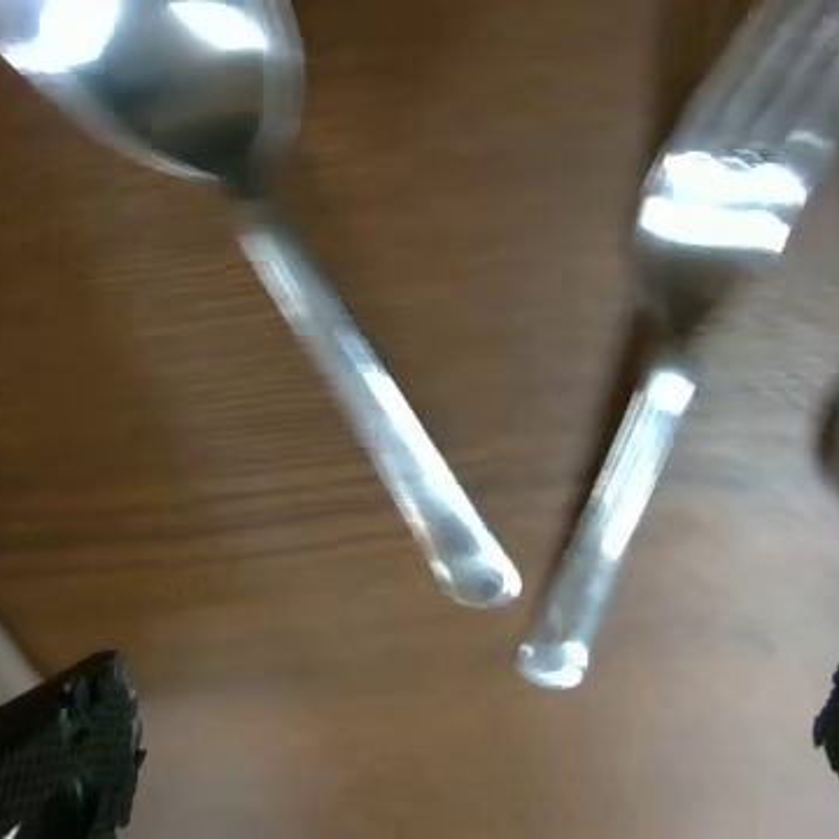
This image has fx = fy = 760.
### To center the gripper's aim on the spoon at (185, 85), which vertical direction in the camera picture?
Up.

### How far away along the pointing direction is the fork at (709, 210) from the gripper fingertips? Give it in meters.
About 0.084 m.

### left or right for the spoon at (185, 85)
Left.

### Is the fork at (709, 210) left or right of the robot hand?
Right.

### How much more must the gripper move forward for its fingers to be level with the spoon at (185, 85)? Give it in meters.
About 0.078 m.

### As seen by the hand camera, should the hand move up or down to line up on the fork at (709, 210)?
Up.

